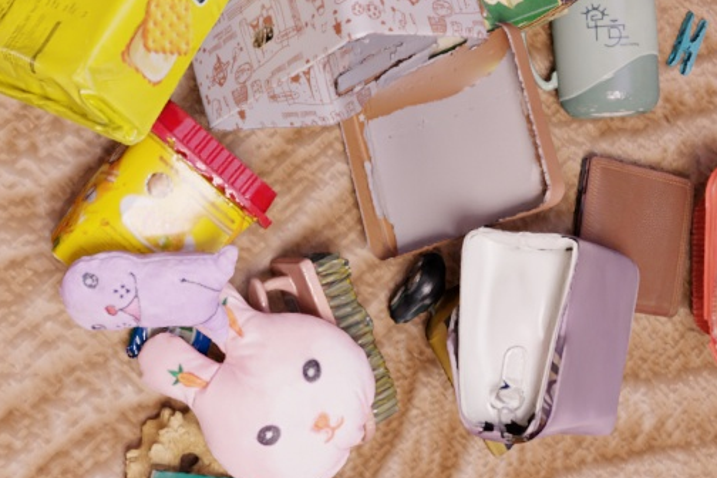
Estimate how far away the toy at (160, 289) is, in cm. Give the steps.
Edge pixels: (60, 288), (225, 295)
Actual size across the line of sight ≈ 10.4 cm
Size in the image = sqrt((225 - 60)^2 + (295 - 288)^2) = 165 px
Focal length ≈ 1310 px
Depth = focal length * actual size / size in the image = 1310 * 10.4 / 165 = 82.6 cm
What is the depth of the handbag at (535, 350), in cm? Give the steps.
Edge pixels: (539, 232), (539, 438)
Actual size across the line of sight ≈ 14.9 cm
Size in the image = 438 - 232 = 206 px
Depth = focal length * actual size / size in the image = 1310 * 14.9 / 206 = 94.8 cm
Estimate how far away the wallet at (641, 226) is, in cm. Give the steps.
Edge pixels: (636, 165), (637, 312)
Actual size across the line of sight ≈ 12.2 cm
Size in the image = sqrt((637 - 636)^2 + (312 - 165)^2) = 147 px
Depth = focal length * actual size / size in the image = 1310 * 12.2 / 147 = 108.7 cm
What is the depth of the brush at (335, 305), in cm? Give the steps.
Edge pixels: (252, 278), (395, 414)
Actual size across the line of sight ≈ 14.3 cm
Size in the image = sqrt((395 - 252)^2 + (414 - 278)^2) = 197 px
Depth = focal length * actual size / size in the image = 1310 * 14.3 / 197 = 95.1 cm
